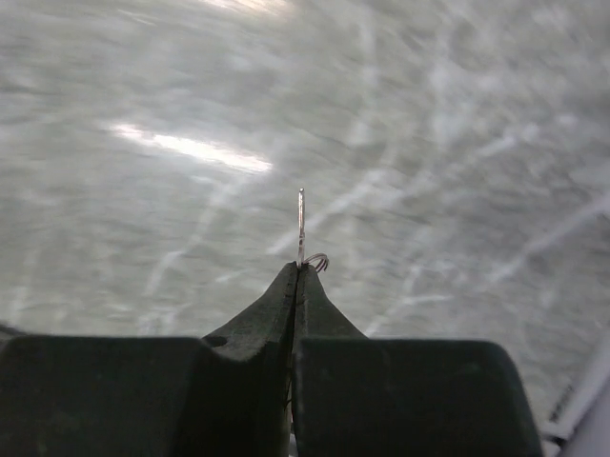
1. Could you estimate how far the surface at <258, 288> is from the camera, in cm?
24.1 centimeters
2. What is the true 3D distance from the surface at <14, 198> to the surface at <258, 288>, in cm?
18.3 centimeters
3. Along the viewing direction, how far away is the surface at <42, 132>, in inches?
9.1 inches
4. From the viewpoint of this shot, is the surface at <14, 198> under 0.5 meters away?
yep
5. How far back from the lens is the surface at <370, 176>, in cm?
19.7 centimeters
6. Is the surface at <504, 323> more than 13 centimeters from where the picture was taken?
yep
